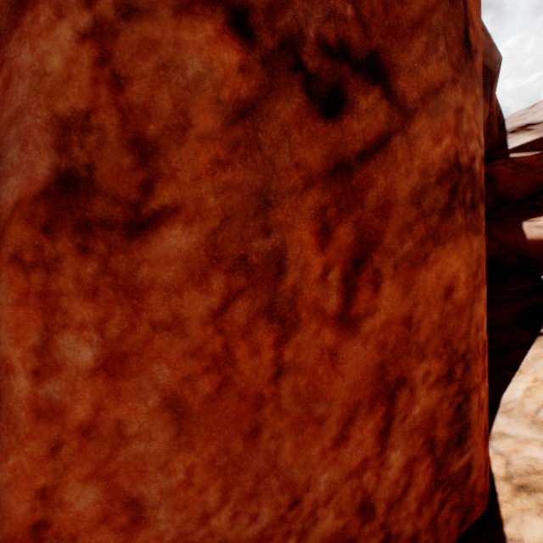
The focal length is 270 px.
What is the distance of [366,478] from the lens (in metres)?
2.02

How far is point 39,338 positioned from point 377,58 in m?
2.45

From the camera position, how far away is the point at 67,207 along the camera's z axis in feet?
4.48

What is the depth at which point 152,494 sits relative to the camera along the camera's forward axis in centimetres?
158

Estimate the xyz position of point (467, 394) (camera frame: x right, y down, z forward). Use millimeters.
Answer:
(1619, 1011, 2238)

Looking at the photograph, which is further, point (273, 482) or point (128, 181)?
point (273, 482)

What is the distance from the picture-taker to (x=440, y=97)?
5.82 feet

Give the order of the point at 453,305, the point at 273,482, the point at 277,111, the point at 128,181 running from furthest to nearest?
the point at 453,305
the point at 273,482
the point at 277,111
the point at 128,181

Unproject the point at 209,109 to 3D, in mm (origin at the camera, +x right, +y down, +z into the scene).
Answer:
(-311, -822, 1373)

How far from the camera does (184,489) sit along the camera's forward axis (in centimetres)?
160

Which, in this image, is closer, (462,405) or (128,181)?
(128,181)

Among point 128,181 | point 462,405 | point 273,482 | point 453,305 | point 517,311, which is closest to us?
point 128,181

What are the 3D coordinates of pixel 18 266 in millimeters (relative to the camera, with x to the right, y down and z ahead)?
(-1306, -24, 1400)

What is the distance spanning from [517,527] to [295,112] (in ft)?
11.9

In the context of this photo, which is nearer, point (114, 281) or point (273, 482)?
point (114, 281)

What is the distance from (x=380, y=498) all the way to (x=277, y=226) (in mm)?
2222

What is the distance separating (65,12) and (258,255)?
1.49 meters

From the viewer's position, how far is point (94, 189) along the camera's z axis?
135 centimetres

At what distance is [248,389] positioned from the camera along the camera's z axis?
1631 mm

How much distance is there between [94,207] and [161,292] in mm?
532

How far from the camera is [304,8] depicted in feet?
4.74

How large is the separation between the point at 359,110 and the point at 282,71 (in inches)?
19.8

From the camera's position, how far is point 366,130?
64.8 inches
